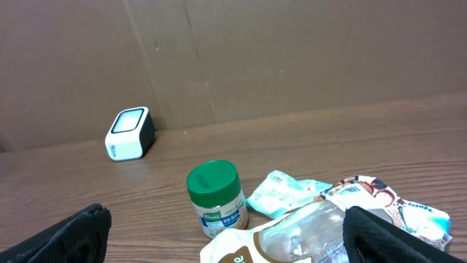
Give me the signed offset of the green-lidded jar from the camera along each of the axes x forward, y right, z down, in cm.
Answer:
(28.5, -2.2, 6.0)
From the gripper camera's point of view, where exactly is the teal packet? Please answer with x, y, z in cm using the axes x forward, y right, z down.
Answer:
(32.9, 7.1, 8.8)
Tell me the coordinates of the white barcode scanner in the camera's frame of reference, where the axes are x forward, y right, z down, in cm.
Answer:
(54.2, -23.2, 1.8)
